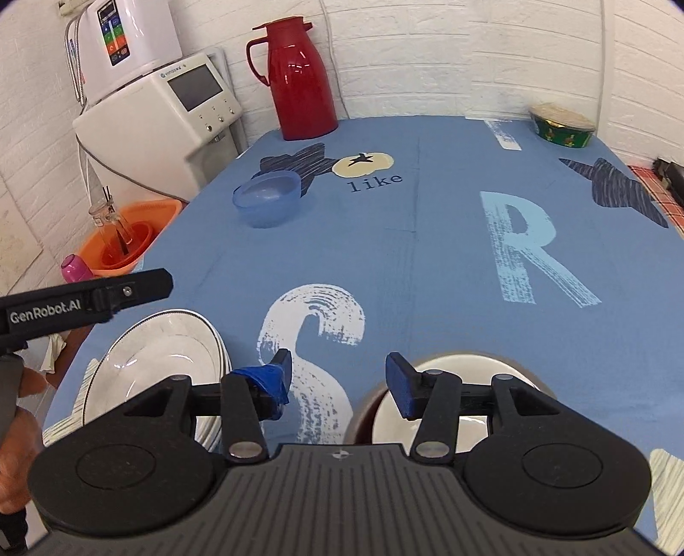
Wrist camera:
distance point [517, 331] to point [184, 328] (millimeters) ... 308
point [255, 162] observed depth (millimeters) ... 626
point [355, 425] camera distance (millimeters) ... 183
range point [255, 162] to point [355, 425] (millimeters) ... 587
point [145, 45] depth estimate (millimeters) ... 467
